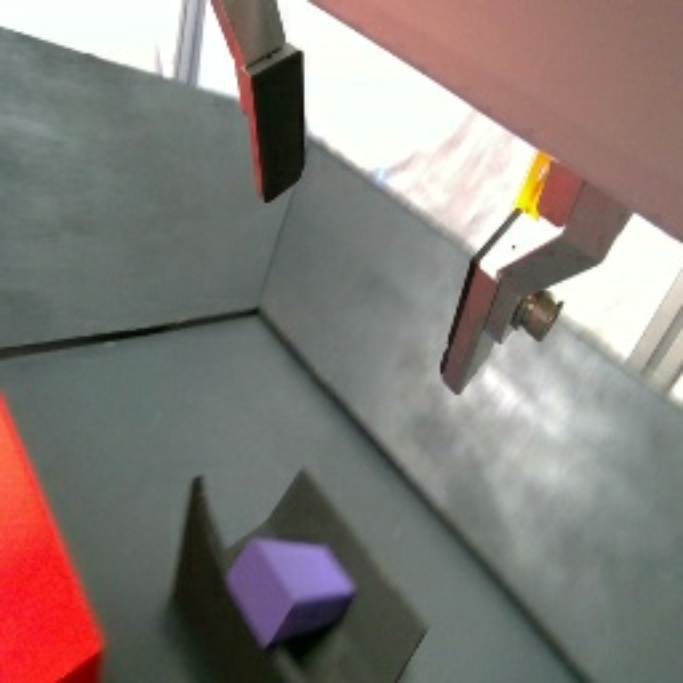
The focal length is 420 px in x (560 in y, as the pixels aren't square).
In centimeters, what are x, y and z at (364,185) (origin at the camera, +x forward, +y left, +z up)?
(55.6, -4.1, 15.9)

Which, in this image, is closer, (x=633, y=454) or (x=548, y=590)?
(x=548, y=590)

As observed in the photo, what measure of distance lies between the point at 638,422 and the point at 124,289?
49.1cm

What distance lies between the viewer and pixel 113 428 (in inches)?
12.84

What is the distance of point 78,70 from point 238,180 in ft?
0.590

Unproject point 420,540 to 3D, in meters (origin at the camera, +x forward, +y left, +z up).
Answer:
(0.365, -0.076, -0.129)

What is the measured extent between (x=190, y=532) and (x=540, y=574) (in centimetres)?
28.9

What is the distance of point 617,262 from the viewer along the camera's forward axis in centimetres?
47.5

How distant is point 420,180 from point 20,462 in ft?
1.704

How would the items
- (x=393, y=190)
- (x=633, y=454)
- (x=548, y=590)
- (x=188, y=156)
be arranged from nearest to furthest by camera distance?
(x=548, y=590), (x=633, y=454), (x=188, y=156), (x=393, y=190)

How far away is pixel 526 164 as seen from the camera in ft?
1.730

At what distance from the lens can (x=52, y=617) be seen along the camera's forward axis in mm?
179

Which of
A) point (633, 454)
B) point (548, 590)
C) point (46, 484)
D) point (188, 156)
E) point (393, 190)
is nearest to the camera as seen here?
point (46, 484)

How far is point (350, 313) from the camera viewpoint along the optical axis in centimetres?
48.4

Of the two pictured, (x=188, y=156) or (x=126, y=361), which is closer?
(x=126, y=361)

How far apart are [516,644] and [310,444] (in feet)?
0.688

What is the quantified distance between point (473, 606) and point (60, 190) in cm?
44.4

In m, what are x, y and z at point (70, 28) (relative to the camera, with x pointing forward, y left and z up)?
(0.791, 0.502, 0.454)

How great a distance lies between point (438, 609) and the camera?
0.321 m

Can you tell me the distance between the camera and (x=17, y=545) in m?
0.193

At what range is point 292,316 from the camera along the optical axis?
501 millimetres

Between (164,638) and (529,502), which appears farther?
(529,502)

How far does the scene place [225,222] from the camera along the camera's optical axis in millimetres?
493
